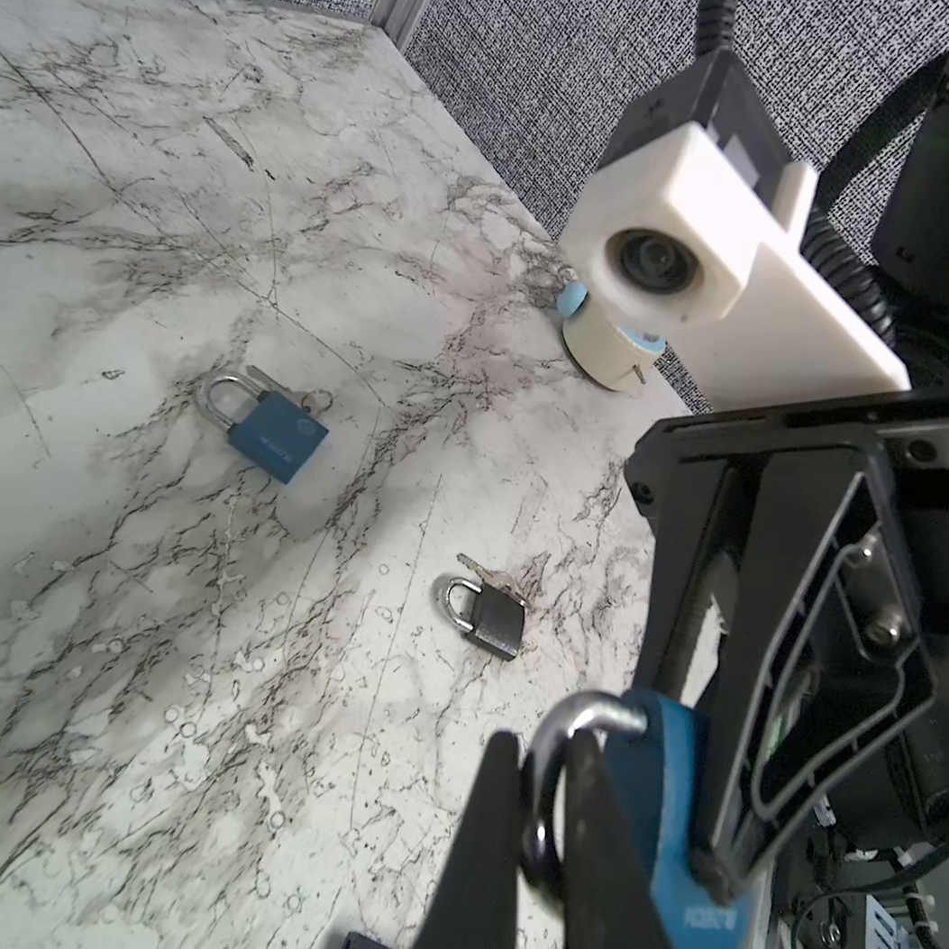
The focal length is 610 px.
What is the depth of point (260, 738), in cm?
24.3
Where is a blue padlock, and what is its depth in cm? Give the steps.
Pixel: (280, 436)
Endpoints: (205, 375), (310, 456)
Size in pixels = sqrt((310 - 205)**2 + (456 - 375)**2) = 133 px
Real size ~ 6.5 cm
Distance = focal length * real size / size in pixels = 610 * 6.5 / 133 = 29.8 cm
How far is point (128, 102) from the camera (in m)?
0.38
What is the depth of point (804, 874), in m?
0.38
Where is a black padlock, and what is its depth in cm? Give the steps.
Pixel: (490, 624)
Endpoints: (442, 590), (522, 635)
Size in pixels = sqrt((522 - 442)**2 + (635 - 590)**2) = 92 px
Real size ~ 5.0 cm
Distance = focal length * real size / size in pixels = 610 * 5.0 / 92 = 33.2 cm
